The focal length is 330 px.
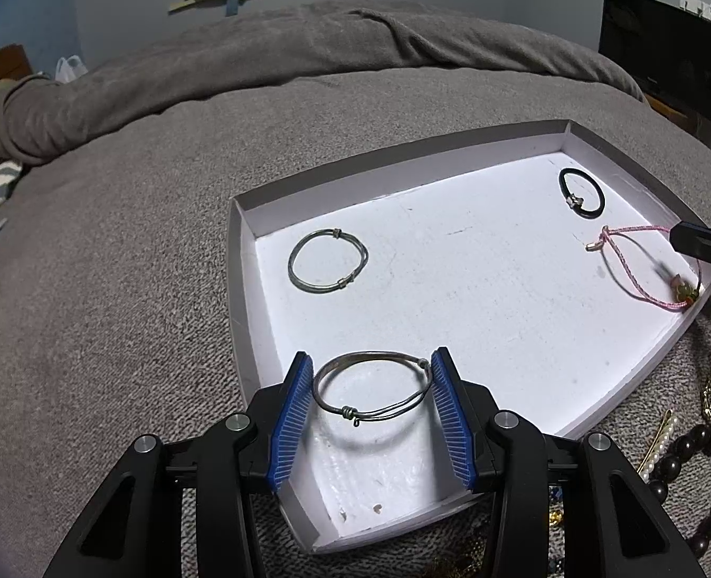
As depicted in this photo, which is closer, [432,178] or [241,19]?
[432,178]

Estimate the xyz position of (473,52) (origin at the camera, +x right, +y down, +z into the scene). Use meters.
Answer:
(0.228, -0.471, 0.491)

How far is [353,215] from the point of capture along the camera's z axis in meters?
0.212

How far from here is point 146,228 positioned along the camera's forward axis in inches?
8.95

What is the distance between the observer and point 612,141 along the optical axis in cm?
29.1

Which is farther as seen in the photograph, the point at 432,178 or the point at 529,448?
the point at 432,178

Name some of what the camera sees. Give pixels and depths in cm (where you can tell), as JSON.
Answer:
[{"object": "black bracelet", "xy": [600, 199]}, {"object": "pearl clip", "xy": [659, 446]}, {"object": "silver wire bangle", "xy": [384, 410]}, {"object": "shallow white tray", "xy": [240, 268], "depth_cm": 15.8}, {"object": "rumpled grey duvet", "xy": [268, 51], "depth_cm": 46.3}]

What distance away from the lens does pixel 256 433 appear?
0.250ft

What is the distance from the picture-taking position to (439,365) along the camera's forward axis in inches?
4.27

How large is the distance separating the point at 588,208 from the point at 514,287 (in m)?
0.114

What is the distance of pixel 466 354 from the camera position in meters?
0.141

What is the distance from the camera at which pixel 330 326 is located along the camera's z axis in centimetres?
15.9

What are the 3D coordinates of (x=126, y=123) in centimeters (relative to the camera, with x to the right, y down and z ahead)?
(-46.1, -32.1, 46.4)

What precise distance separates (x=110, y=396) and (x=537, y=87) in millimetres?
689

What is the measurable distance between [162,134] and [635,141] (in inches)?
27.06

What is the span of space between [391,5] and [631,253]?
1193 millimetres

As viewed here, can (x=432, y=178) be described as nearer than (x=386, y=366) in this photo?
No

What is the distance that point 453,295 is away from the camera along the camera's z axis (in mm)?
164
